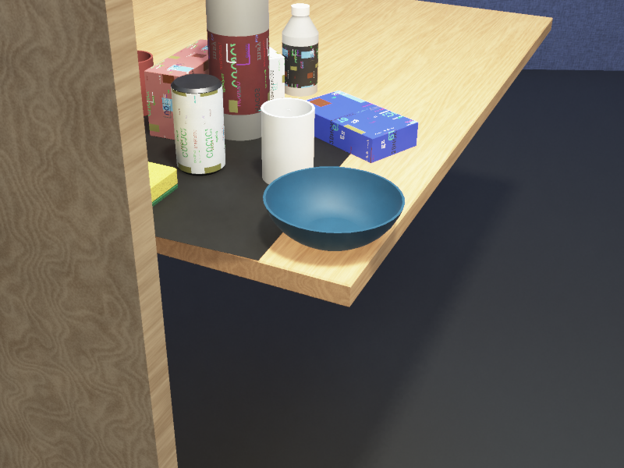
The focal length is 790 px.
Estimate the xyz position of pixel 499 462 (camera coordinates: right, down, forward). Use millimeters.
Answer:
(375, 458, 1578)

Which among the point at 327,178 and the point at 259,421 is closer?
the point at 327,178

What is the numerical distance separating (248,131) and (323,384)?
2.607ft

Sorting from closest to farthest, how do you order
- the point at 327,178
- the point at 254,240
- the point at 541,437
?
1. the point at 254,240
2. the point at 327,178
3. the point at 541,437

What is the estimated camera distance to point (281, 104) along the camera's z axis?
1.04m

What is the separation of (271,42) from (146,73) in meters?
0.51

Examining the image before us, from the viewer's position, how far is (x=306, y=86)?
131.3 cm

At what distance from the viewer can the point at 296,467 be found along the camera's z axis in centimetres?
155.8

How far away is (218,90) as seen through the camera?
1.01 meters

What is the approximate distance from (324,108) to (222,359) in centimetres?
85.1

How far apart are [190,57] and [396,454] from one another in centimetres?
89.5

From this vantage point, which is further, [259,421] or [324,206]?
[259,421]

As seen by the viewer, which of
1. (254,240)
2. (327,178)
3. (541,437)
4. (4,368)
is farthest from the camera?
(541,437)

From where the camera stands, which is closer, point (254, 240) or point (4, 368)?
point (4, 368)

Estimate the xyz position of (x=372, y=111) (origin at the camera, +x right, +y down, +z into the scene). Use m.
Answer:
(0.089, -0.182, 1.167)

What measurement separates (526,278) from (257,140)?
1.23 meters

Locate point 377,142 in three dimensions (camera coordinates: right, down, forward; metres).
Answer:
(0.091, -0.127, 1.091)

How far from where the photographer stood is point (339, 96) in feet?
4.00

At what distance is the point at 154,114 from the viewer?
1.15 meters

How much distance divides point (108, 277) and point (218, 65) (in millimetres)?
713

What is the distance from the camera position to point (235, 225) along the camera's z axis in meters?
0.94

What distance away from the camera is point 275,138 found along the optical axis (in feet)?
3.28

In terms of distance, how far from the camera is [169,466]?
1.729 feet
